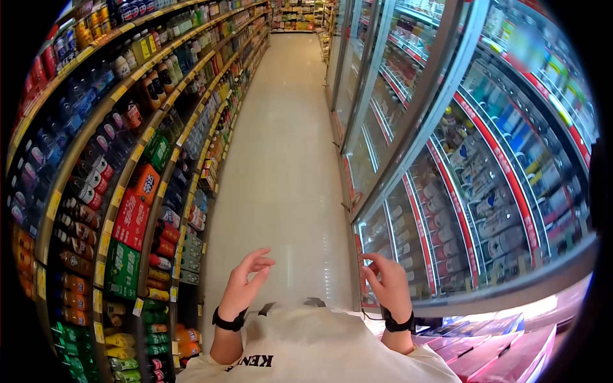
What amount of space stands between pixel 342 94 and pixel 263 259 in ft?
6.548

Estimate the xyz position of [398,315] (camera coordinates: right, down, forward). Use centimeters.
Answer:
(16.5, 22.8, 26.7)

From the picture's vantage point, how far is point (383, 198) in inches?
44.01

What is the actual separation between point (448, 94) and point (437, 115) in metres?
0.099

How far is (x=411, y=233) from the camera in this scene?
2.859 ft

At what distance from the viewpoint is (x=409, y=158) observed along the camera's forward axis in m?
0.809

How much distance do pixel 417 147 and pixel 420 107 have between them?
23.2 centimetres

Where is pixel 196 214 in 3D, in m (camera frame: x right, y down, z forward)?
(-0.807, 0.196, 1.275)

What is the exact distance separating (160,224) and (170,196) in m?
0.209

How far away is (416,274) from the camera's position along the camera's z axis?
2.405ft

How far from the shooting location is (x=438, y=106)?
541mm

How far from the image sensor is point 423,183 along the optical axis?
783 mm

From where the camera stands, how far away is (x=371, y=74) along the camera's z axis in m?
1.086

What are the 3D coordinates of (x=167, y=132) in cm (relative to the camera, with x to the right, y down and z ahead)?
(-78.2, -31.2, 87.7)

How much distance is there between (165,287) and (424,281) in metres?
1.298

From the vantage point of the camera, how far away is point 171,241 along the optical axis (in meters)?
0.889

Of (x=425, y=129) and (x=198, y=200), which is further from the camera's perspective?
(x=198, y=200)

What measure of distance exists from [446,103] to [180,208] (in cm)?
148.0

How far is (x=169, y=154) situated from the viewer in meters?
0.890
